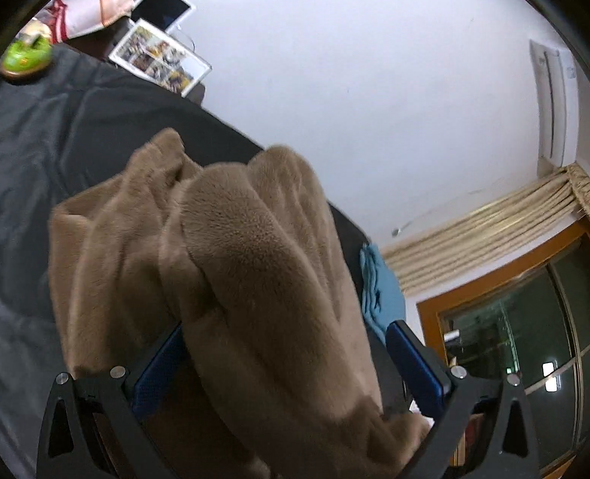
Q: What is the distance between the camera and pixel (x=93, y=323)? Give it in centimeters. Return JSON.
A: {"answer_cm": 7.8}
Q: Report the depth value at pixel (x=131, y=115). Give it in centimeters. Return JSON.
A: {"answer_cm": 17.3}
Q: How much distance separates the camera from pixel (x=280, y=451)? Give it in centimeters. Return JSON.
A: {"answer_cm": 6.2}
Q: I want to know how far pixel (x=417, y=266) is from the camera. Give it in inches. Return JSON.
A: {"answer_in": 53.5}
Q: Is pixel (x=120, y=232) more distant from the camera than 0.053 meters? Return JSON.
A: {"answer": true}
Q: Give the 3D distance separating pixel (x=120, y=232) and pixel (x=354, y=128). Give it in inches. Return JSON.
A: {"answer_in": 38.8}
